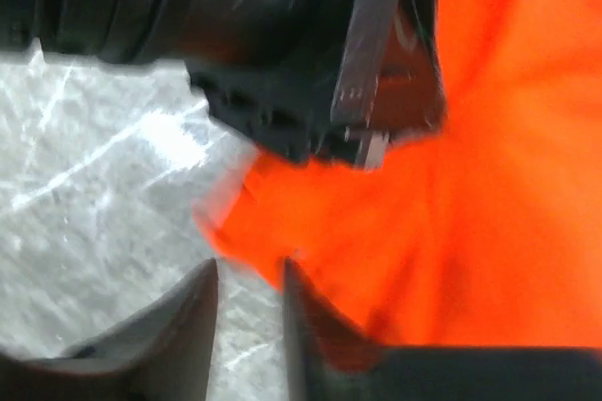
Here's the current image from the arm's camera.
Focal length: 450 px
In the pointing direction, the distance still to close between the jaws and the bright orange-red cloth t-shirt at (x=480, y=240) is 26 mm.
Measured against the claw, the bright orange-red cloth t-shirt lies right.
